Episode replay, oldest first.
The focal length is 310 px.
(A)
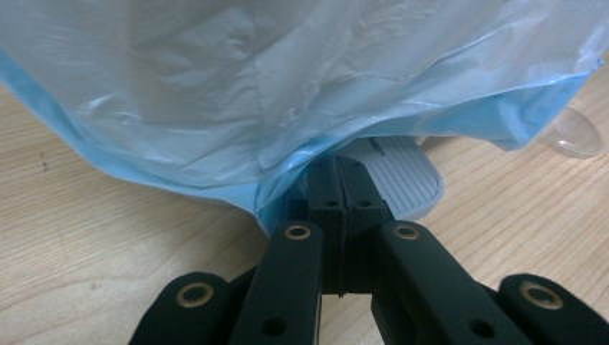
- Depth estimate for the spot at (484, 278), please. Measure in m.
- approx. 0.136 meters
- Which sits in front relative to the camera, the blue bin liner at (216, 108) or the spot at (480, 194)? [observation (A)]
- the blue bin liner at (216, 108)
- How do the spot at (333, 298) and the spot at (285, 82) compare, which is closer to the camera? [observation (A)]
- the spot at (285, 82)
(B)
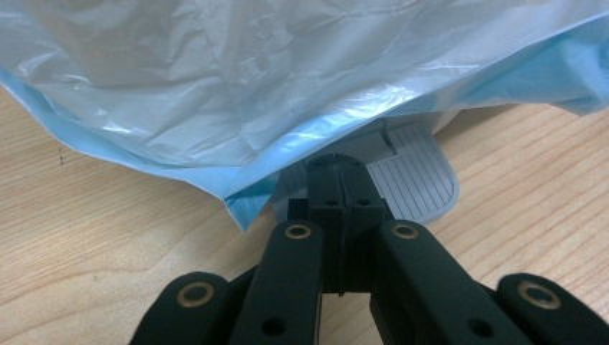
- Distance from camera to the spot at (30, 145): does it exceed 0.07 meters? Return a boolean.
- true
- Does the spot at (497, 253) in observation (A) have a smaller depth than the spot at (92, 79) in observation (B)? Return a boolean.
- false
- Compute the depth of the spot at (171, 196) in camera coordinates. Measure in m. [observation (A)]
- approx. 0.142 meters
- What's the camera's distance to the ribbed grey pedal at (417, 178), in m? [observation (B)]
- approx. 0.118 meters
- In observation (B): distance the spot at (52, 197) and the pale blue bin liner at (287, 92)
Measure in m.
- approx. 0.128 meters
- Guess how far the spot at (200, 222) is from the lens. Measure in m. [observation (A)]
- approx. 0.137 meters
